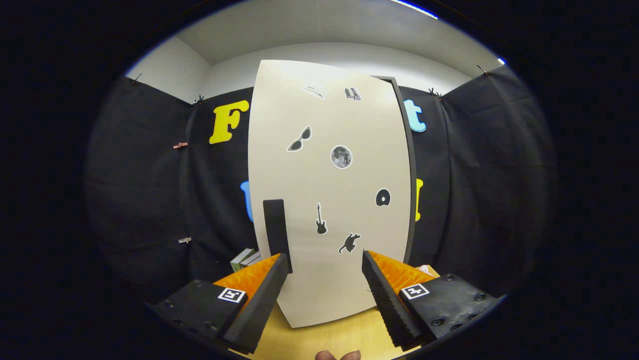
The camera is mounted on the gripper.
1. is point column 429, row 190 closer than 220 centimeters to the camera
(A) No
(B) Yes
(B)
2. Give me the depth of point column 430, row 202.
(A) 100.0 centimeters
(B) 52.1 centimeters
(A)
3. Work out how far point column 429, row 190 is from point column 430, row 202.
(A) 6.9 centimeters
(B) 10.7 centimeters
(B)
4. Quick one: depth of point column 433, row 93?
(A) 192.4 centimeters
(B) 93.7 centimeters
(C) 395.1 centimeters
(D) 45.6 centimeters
(B)
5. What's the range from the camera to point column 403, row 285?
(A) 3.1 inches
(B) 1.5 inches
(A)
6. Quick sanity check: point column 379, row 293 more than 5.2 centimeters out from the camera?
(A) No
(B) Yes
(B)
